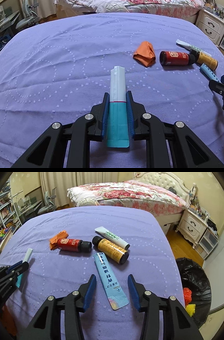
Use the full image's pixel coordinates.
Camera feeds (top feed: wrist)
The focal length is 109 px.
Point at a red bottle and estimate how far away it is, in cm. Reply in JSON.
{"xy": [176, 58], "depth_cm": 16.2}
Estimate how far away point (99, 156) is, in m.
0.087
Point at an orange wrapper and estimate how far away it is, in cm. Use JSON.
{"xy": [145, 53], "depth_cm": 17.7}
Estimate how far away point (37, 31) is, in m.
0.284
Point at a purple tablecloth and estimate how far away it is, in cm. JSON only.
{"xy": [62, 65], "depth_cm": 17.5}
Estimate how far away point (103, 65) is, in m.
0.175
